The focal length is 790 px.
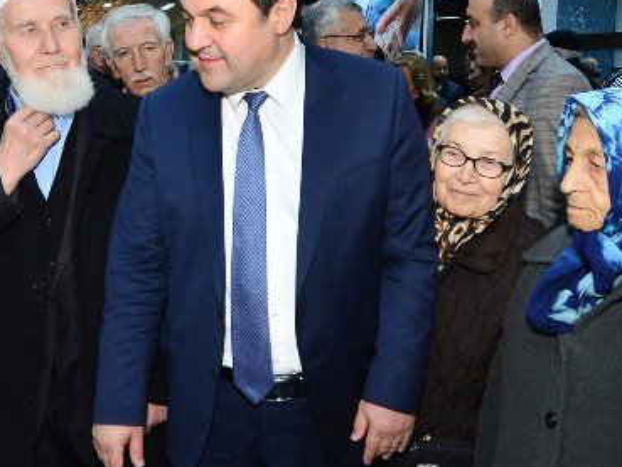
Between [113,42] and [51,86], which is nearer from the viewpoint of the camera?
[51,86]

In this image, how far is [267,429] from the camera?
1.67m

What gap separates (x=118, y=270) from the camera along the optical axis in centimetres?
167

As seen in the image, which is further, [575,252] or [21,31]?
[21,31]

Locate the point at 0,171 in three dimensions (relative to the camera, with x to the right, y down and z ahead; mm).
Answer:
(-686, -138, 1661)

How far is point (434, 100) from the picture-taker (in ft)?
12.6

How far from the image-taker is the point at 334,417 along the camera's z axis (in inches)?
65.7

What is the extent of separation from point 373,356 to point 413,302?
0.52 ft

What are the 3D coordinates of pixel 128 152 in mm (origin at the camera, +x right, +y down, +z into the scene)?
(-455, -201, 1899)

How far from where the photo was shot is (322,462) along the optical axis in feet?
5.58

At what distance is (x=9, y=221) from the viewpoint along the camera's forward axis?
1672 millimetres

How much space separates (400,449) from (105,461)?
625mm

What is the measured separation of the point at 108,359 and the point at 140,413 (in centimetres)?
13

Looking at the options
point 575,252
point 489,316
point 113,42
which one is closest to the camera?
point 575,252

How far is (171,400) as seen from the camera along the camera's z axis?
5.55 ft

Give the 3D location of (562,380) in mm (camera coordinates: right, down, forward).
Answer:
(445, 263, 1508)

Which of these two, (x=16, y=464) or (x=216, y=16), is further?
(x=16, y=464)

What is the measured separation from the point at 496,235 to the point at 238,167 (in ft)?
2.06

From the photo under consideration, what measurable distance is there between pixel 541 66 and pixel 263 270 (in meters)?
2.09

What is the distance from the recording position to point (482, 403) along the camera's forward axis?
1.77 metres

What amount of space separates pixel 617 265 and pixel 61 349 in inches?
46.7

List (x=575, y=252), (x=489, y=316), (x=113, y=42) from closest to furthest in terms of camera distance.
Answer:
(x=575, y=252)
(x=489, y=316)
(x=113, y=42)

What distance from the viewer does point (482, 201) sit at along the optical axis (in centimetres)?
186
